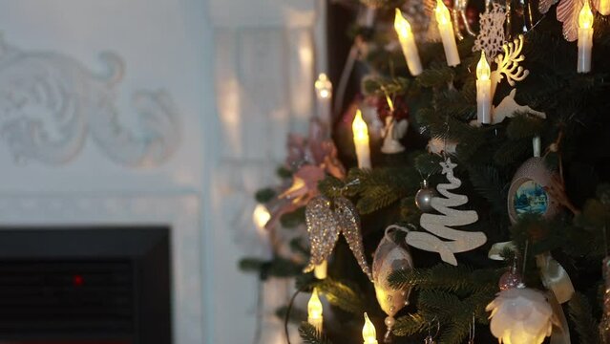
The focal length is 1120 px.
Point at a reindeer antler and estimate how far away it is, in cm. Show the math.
Location: (510, 64)
Edge pixels: (493, 94), (521, 34)
Size in pixels = √((521 - 493)² + (94 - 34)²) = 66 px
Physical size ≈ 8.3 cm
Depth = focal length × physical size / size in pixels = 1120 × 8.3 / 66 = 140.8 cm
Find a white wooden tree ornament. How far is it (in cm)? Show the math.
Location: (446, 222)
Edge pixels: (444, 261), (450, 159)
Size in pixels = √((450 - 444)² + (261 - 159)²) = 102 px
Physical size ≈ 12.9 cm
Depth = focal length × physical size / size in pixels = 1120 × 12.9 / 102 = 141.6 cm
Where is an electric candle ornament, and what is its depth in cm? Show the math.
Location: (483, 91)
Edge pixels: (483, 51), (485, 123)
Size in pixels = √((485 - 483)² + (123 - 51)²) = 72 px
Physical size ≈ 8.9 cm
Depth = focal length × physical size / size in pixels = 1120 × 8.9 / 72 = 138.4 cm
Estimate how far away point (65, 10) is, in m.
1.92
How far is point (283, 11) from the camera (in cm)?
187.1
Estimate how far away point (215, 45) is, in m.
1.88
